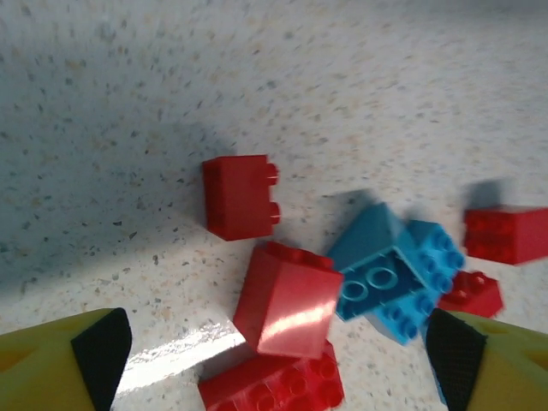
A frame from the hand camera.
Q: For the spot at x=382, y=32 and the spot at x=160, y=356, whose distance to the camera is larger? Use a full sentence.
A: When the spot at x=382, y=32 and the spot at x=160, y=356 are compared by camera distance, the farther is the spot at x=382, y=32.
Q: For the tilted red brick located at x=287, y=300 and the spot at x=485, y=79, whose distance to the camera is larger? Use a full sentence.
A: When the tilted red brick located at x=287, y=300 and the spot at x=485, y=79 are compared by camera distance, the farther is the spot at x=485, y=79.
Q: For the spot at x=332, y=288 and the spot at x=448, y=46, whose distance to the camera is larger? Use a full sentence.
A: When the spot at x=332, y=288 and the spot at x=448, y=46 are compared by camera distance, the farther is the spot at x=448, y=46.
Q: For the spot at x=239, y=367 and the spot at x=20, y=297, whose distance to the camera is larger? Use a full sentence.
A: When the spot at x=239, y=367 and the spot at x=20, y=297 are compared by camera distance, the farther is the spot at x=239, y=367.
